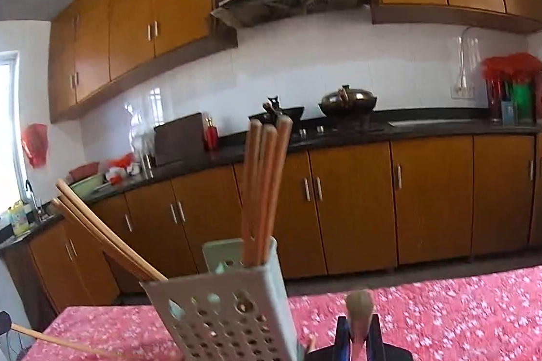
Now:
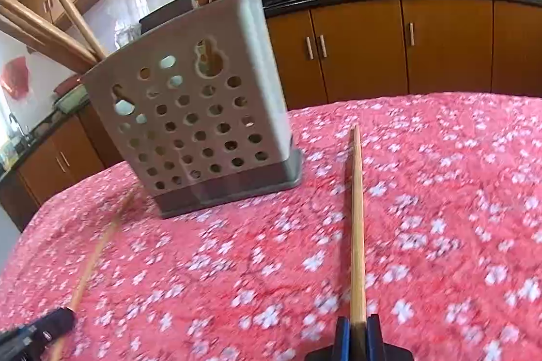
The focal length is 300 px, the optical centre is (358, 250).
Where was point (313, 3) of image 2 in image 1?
[311, 145]
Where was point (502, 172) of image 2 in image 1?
out of view
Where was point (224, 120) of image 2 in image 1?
[253, 338]
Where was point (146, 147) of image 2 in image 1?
[193, 340]
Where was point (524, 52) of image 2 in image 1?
[502, 183]
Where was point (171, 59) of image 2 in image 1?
[216, 297]
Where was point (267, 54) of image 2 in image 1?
[281, 297]
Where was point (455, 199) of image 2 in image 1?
out of view
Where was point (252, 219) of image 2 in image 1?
out of view
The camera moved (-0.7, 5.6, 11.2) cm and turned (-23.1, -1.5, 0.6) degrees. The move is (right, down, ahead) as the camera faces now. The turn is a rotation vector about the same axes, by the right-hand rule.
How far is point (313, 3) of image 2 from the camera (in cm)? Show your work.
Match in image 1: (311, 145)
Lens distortion: too large to triangulate
Depth by eye ~ 89.2 cm
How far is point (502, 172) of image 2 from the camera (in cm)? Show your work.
Match in image 1: out of view, so can't triangulate
Depth by eye ~ 19.3 cm
